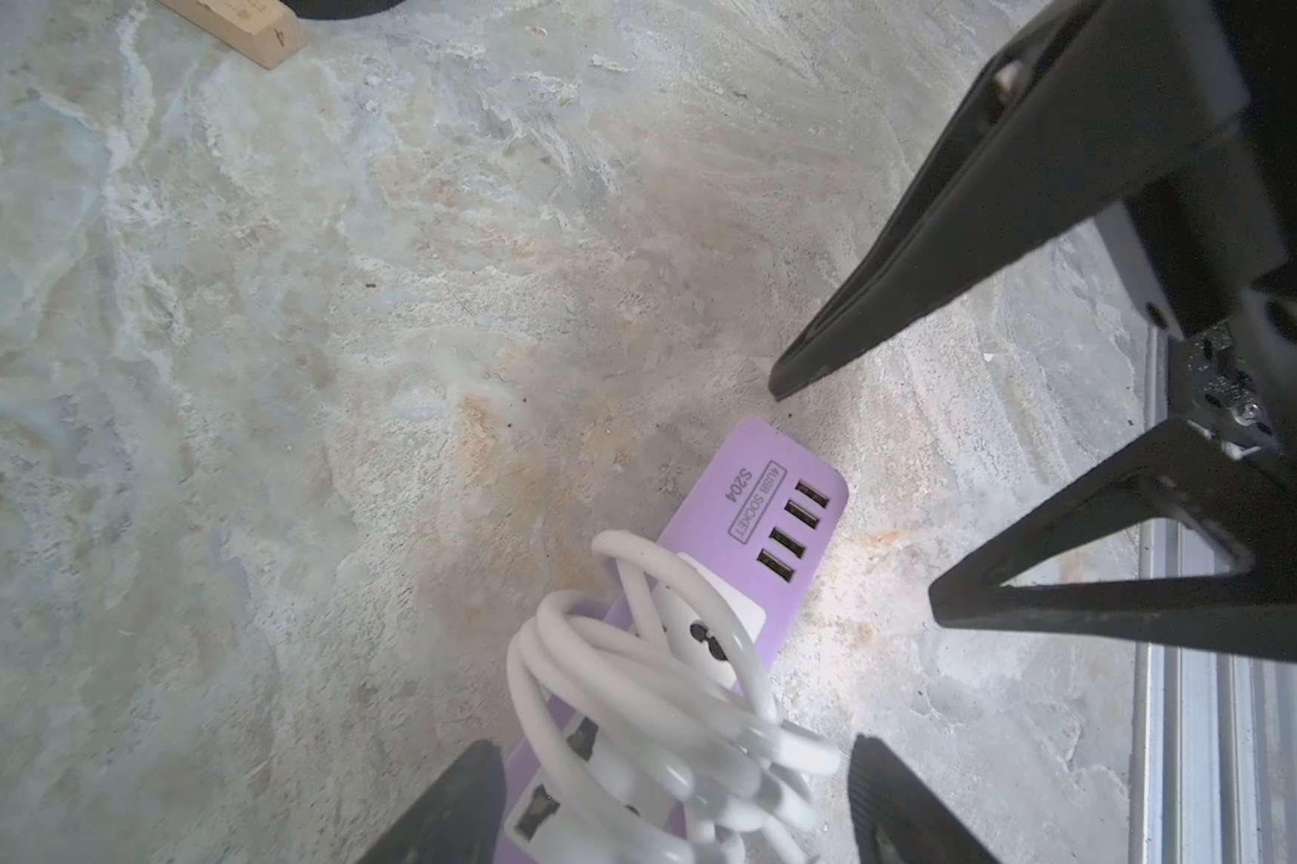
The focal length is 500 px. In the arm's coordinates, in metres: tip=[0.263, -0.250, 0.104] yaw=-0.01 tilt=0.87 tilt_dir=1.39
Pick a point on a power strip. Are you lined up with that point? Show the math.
Power strip: at (754, 520)
Spot straight below the gripper: (678, 750)
Gap right in the picture ≈ 0.029 m
Gap up in the picture ≈ 0.054 m
Picture right, in the arm's axes = (cos(yaw), sin(yaw)) = (cos(-0.01), sin(-0.01)) = (1.000, -0.010)
Picture up, in the arm's axes = (-sin(yaw), cos(yaw)) = (0.010, 1.000)
Move = gap right * picture right + gap up * picture up = 0.029 * (1.000, -0.010) + 0.054 * (0.010, 1.000) = (0.030, 0.054) m
Goal = tip + move = (0.263, -0.250) + (0.030, 0.054) = (0.293, -0.196) m
Distance to move = sqrt(0.030^2 + 0.054^2) = 0.062 m
Lined up (within 0.02 m)? 0.062 >= 0.02, so no
